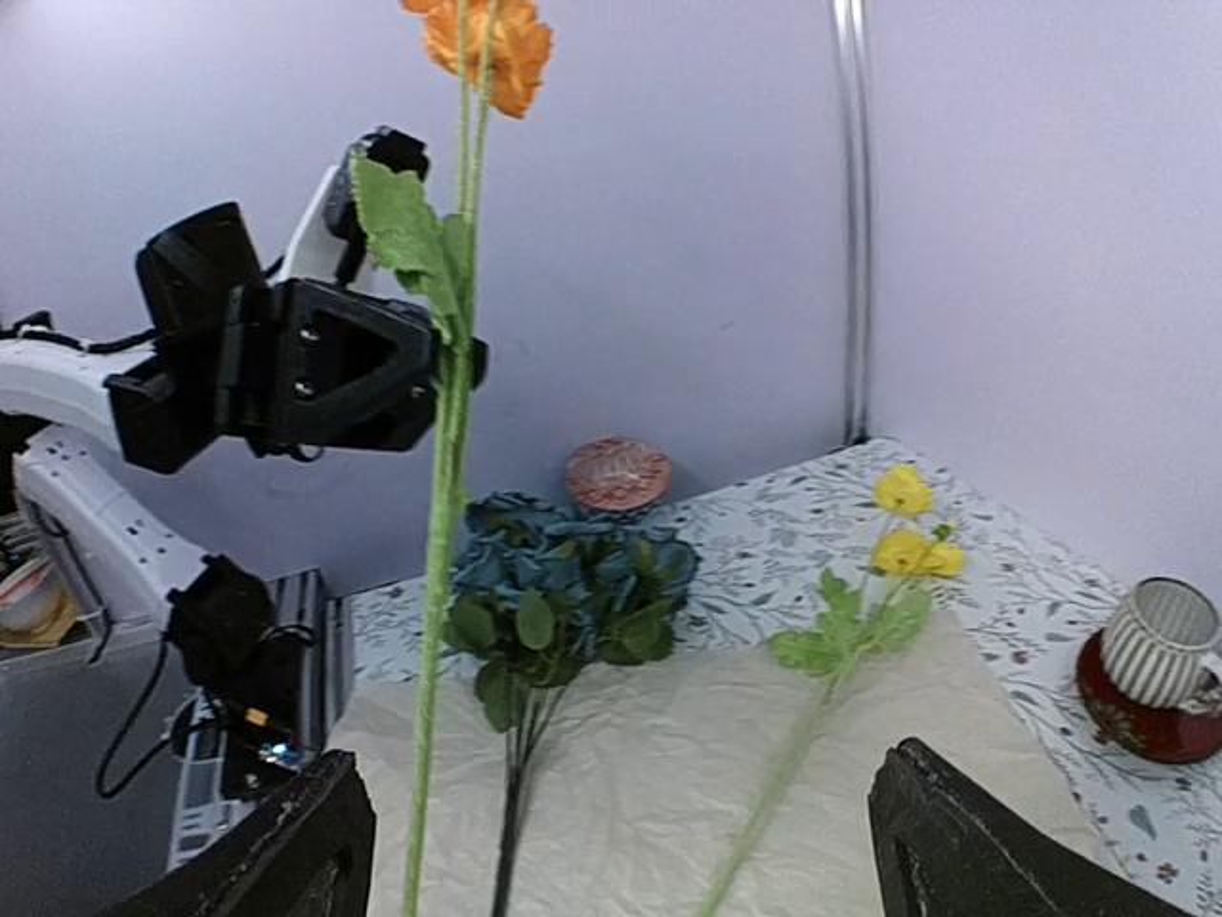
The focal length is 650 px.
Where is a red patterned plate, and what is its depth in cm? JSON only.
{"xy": [613, 476], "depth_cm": 74.2}
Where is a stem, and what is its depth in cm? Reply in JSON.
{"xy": [783, 774], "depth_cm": 41.0}
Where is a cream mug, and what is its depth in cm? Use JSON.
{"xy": [1165, 631], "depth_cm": 37.2}
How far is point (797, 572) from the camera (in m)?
0.612
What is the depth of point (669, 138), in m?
0.641
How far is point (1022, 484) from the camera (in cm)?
61.9
